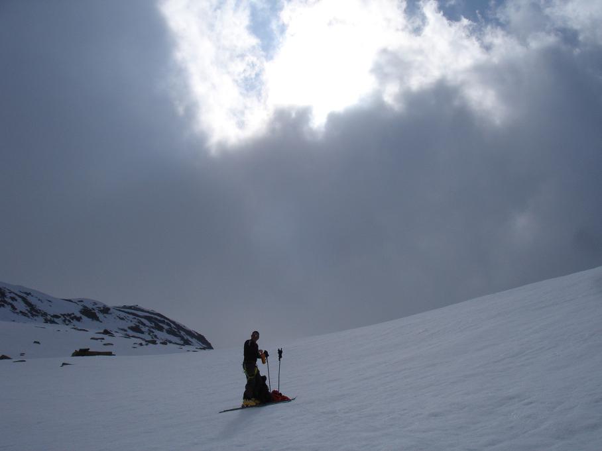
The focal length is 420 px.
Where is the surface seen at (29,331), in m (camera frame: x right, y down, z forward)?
(-25.56, 9.99, 39.41)

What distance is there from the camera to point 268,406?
10.3 m

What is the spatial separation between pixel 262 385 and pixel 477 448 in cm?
660

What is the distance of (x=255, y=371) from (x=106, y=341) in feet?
121

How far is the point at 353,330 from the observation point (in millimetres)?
26453

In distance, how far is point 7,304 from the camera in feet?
233

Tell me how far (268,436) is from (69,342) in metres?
38.9

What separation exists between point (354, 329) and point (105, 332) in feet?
112

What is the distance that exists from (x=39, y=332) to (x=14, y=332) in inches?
89.5

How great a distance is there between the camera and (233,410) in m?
10.2

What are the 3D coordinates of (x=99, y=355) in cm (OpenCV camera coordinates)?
(-1516, 979, 3155)

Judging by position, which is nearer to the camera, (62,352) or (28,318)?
(62,352)

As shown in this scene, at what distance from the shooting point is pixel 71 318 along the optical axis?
79.0 metres

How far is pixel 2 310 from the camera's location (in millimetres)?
65375

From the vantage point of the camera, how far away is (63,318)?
76.9m

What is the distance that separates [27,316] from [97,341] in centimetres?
3847

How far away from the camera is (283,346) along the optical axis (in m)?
28.5

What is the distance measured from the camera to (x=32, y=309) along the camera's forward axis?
2990 inches

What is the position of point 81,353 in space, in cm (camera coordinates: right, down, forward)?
(-1608, 939, 3072)

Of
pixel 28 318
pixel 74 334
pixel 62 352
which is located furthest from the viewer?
pixel 28 318

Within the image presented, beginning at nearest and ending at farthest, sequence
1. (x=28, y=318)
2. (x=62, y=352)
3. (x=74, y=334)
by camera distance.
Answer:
(x=62, y=352) → (x=74, y=334) → (x=28, y=318)

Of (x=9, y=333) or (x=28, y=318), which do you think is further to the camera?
(x=28, y=318)
